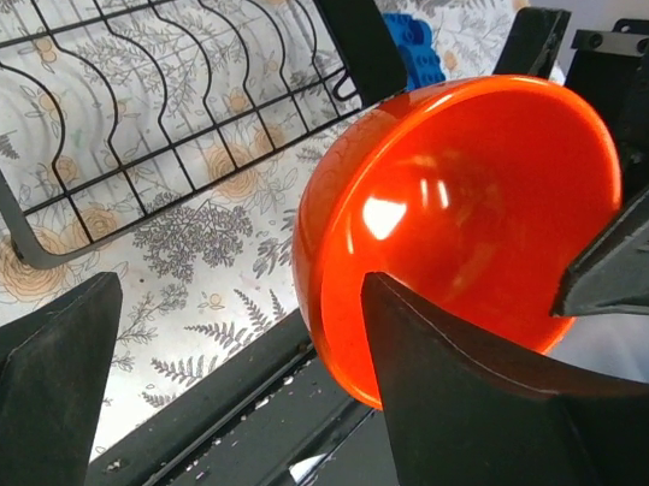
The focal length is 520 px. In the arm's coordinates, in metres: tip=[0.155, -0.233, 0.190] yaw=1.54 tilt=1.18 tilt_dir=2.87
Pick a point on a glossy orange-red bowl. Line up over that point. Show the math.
Glossy orange-red bowl: pixel (464, 196)
Going straight down, the gripper lands at: (92, 307)
Gap right in the picture ≈ 0.089 m
Gap up in the picture ≈ 0.035 m
Picture right, in the arm's axes = (cos(yaw), sin(yaw)) = (cos(1.54), sin(1.54)) = (0.031, 1.000)
Picture up, in the arm's axes = (-sin(yaw), cos(yaw)) = (-1.000, 0.031)
Move = gap right × picture right + gap up × picture up = 0.089 × (0.031, 1.000) + 0.035 × (-1.000, 0.031) = (-0.032, 0.090) m
Goal = tip + move = (0.155, -0.233) + (-0.032, 0.090) = (0.123, -0.143) m
Distance to move = √((-0.032)² + 0.090²) = 0.096 m
Lined up already (within 0.02 m)? 0.096 ≥ 0.02, so no
